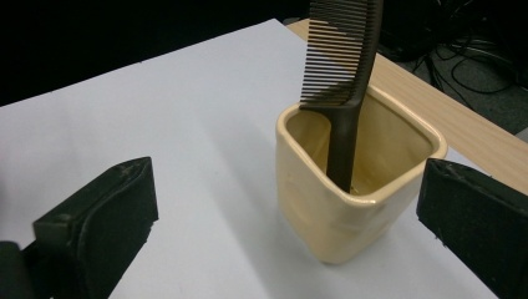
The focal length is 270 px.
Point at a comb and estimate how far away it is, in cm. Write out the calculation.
Pixel: (345, 21)
Endpoints: (303, 89), (362, 96)
Size in pixels = sqrt((362 - 303)^2 + (96 - 89)^2) = 59 px
Actual size ≈ 4.0 cm
Depth = focal length * actual size / size in pixels = 270 * 4.0 / 59 = 18.3 cm
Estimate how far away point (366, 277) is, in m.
0.211
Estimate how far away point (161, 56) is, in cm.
42.5
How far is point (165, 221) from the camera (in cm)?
25.0
